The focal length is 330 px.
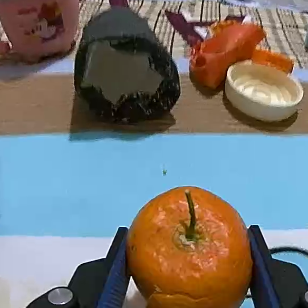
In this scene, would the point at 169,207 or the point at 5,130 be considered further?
the point at 5,130

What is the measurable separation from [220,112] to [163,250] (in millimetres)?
162

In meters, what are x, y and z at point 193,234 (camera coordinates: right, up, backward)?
(0.012, -0.024, -0.095)

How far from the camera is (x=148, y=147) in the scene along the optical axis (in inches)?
8.32

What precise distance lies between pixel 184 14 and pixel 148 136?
21.1 cm

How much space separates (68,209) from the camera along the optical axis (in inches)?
7.02

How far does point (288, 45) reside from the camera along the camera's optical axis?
12.67 inches

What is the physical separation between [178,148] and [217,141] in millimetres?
27

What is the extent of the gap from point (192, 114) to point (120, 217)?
98mm

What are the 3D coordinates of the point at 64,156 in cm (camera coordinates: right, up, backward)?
(-5.7, -0.1, -20.6)

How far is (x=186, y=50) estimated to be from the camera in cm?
30.0

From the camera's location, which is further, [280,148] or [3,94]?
[3,94]

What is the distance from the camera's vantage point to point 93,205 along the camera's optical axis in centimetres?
18.0

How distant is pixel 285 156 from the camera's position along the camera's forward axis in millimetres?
207

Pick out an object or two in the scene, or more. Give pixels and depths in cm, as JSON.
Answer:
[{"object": "orange peel", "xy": [190, 258], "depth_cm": 9.1}]

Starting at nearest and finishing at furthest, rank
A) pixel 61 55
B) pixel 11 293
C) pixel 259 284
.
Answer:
pixel 259 284, pixel 11 293, pixel 61 55

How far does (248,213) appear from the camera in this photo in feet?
0.579

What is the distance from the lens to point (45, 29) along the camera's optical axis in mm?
258
